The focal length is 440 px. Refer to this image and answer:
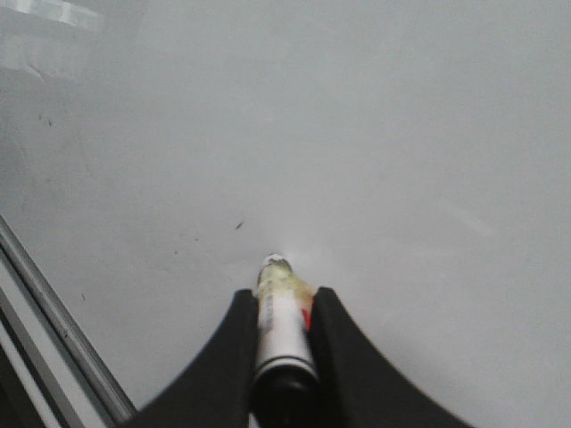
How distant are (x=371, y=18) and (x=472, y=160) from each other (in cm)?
7.1

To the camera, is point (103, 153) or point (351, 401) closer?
point (351, 401)

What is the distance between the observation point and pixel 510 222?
15.5cm

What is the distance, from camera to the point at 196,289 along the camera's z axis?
245 mm

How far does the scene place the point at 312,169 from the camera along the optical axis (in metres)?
0.198

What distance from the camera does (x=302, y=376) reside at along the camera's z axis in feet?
0.279

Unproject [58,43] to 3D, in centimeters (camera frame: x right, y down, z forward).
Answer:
(-16.5, -11.6, 31.6)

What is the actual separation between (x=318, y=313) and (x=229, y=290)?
140 millimetres

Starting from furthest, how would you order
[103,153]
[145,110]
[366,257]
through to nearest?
[103,153] > [145,110] > [366,257]

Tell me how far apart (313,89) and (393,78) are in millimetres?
36

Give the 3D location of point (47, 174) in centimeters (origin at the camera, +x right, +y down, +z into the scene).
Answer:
(-18.2, -2.3, 33.3)

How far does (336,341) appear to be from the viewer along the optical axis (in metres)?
0.086

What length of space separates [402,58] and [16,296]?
349 millimetres

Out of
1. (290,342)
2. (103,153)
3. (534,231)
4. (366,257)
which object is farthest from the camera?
(103,153)

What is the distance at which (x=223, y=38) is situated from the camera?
8.82 inches

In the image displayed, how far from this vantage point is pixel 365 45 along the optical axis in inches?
7.10

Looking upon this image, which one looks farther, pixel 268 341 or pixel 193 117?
pixel 193 117

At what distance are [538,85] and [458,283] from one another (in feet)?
0.246

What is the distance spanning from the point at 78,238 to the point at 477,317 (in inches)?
10.46

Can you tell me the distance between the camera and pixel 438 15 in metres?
0.164

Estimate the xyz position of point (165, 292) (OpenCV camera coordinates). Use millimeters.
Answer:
(-73, 52, 260)

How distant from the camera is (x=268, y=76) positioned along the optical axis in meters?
0.208

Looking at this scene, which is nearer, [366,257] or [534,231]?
[534,231]
